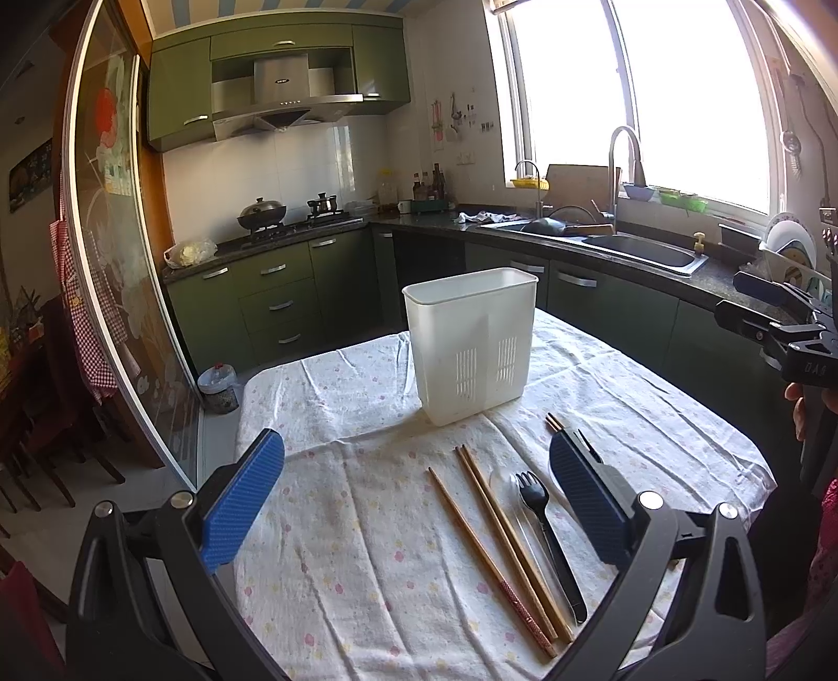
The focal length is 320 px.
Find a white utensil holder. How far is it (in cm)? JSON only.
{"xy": [472, 346], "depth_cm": 33.3}
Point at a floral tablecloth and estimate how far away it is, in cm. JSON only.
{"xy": [367, 550], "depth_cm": 23.4}
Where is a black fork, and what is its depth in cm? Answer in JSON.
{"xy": [550, 545], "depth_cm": 21.6}
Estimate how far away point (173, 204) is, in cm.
157.1
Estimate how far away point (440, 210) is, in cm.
194.4
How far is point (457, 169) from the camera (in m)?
1.818
